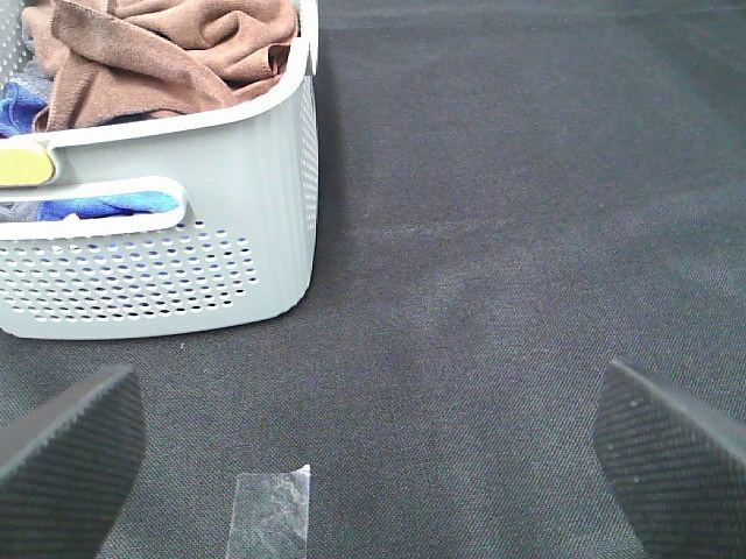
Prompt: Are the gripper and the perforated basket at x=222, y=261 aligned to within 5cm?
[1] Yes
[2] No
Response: 2

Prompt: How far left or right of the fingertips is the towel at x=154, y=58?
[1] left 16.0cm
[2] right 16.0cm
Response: 1

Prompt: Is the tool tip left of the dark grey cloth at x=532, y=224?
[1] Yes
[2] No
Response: 1

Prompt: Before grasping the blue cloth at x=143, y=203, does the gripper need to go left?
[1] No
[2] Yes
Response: 2

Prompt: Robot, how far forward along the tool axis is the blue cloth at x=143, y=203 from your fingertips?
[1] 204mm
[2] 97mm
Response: 1

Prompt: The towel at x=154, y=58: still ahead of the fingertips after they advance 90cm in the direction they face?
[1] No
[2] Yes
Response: 1

